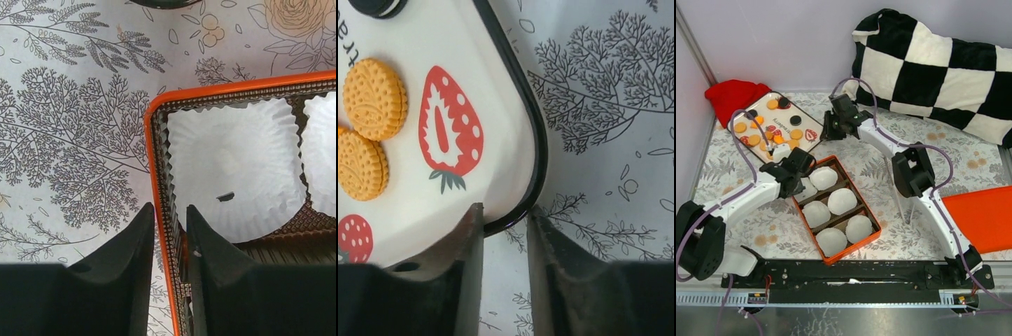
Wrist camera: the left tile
**How far does the hand need to go straight ahead to be even with the orange box at (296, 80)?**
4.3 cm

**Whether the orange box at (296, 80) is to the gripper's right.**
Yes

